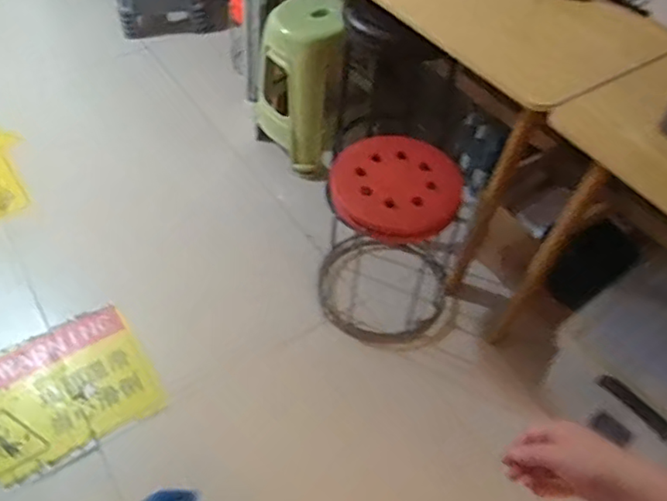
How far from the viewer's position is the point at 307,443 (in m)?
1.641

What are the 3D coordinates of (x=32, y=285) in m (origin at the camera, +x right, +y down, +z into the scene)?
(-0.935, 0.107, 1.790)

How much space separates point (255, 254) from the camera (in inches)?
74.79

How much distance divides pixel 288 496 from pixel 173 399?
40.0cm

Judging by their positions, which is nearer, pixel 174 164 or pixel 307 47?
pixel 307 47

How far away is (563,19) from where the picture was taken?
1450 millimetres

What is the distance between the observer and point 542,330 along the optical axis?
64.27 inches

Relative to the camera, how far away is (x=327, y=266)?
181.3cm

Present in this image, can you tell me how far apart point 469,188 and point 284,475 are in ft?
3.706

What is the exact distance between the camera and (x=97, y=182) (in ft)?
6.767

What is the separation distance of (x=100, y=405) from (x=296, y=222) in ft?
2.700

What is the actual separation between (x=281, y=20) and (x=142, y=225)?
798 mm

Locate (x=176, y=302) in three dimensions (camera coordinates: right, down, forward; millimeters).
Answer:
(-477, 159, 1765)

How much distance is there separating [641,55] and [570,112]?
430mm

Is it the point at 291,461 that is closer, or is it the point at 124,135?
the point at 291,461

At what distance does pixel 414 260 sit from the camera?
6.010ft

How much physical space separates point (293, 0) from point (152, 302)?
1050 mm

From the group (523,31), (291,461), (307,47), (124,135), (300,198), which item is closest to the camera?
(523,31)

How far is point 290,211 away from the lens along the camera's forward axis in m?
1.986

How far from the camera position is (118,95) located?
249.8 centimetres

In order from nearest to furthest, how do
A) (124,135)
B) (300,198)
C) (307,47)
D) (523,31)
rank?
(523,31)
(307,47)
(300,198)
(124,135)

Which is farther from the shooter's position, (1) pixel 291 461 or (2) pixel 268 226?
(2) pixel 268 226

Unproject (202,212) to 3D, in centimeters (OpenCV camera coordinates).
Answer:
(-44.0, -12.9, 195.7)
